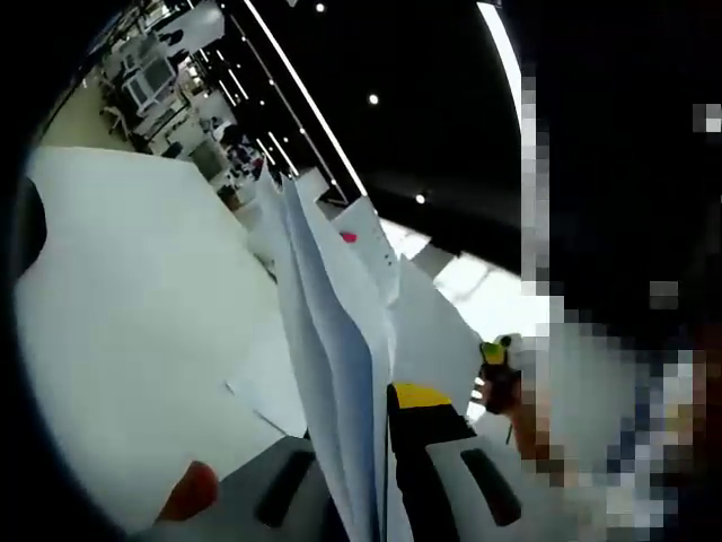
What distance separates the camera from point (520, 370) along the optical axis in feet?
1.085

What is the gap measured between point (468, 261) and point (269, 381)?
3514 millimetres

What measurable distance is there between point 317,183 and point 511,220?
4.615 metres

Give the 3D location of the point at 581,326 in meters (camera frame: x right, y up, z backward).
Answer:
(2.256, -0.612, -1.940)

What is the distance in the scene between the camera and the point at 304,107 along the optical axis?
3.782m

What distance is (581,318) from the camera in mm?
2002

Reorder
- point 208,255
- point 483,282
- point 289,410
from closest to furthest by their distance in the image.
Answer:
point 289,410 → point 208,255 → point 483,282

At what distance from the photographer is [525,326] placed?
2353mm

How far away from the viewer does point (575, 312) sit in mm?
2097

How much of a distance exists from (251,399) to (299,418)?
0.226ft

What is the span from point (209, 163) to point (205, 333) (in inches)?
87.65

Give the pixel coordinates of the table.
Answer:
(124,305)

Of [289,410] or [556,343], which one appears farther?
[556,343]

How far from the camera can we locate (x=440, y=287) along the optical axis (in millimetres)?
3328

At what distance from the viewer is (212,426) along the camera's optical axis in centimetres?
10.3

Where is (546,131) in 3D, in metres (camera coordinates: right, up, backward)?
(1.407, 1.207, -1.404)

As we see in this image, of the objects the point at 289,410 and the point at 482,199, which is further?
the point at 482,199

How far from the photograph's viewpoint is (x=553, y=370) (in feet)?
5.976
